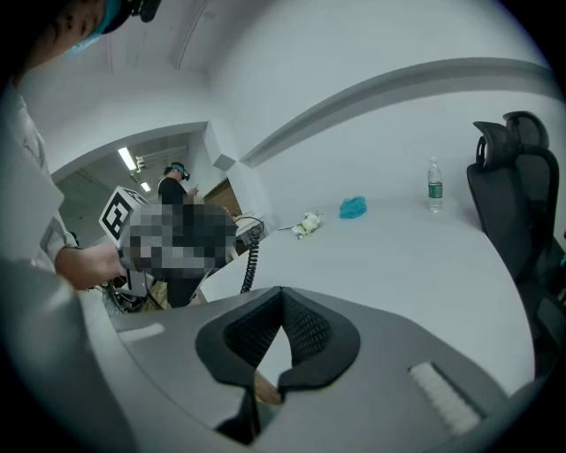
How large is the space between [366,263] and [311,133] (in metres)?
1.045

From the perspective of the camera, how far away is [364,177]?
0.835 meters

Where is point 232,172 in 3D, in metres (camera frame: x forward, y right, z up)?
(1.689, -0.694, 0.709)

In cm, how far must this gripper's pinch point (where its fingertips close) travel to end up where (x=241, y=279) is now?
45.7

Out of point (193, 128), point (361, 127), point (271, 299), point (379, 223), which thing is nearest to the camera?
point (271, 299)

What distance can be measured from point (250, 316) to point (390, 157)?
104.9cm

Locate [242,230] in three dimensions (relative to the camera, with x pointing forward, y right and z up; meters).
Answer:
(1.383, -0.428, -0.066)

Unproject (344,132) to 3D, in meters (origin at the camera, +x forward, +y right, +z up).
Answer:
(0.795, 0.435, 0.654)

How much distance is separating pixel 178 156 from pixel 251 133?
3.459m

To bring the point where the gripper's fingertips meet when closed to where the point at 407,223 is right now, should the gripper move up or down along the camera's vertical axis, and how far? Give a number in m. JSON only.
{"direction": "up", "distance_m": 0.056}

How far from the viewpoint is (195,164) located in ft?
9.130

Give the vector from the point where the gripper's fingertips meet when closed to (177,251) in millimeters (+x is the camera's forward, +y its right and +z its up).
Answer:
(39, -130, 17)

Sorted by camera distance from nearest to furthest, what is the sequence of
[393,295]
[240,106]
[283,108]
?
[393,295]
[283,108]
[240,106]

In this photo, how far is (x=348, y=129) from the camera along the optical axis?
0.767 m

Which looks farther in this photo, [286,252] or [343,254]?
[286,252]

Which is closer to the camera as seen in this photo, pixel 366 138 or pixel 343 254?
pixel 343 254

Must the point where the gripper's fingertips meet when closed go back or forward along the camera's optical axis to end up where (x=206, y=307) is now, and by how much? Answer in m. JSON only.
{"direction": "back", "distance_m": 0.045}

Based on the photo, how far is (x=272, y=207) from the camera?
1.678 metres

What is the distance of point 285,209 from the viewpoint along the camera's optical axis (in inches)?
60.08

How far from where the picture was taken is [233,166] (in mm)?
1600

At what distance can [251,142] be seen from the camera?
1.254 m

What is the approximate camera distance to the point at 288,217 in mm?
1540

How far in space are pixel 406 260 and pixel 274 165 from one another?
136.9 centimetres

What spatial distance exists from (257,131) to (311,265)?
130.2cm

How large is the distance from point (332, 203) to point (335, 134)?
0.539 metres

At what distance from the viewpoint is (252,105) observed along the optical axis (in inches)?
40.44
